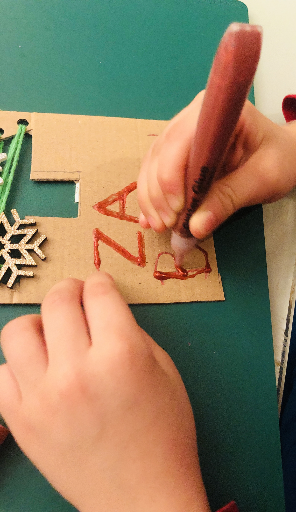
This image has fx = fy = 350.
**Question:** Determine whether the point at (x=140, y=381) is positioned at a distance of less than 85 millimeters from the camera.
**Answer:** No.

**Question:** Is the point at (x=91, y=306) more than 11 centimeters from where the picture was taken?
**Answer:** Yes.

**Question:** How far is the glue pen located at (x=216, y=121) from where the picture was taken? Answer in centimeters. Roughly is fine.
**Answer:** 17 centimeters.

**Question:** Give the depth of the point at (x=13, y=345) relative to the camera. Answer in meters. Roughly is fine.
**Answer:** 0.21 meters.

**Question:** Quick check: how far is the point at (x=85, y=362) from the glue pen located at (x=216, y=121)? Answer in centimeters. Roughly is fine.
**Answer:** 14 centimeters.

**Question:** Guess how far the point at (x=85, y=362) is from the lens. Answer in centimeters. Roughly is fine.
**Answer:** 19 centimeters.

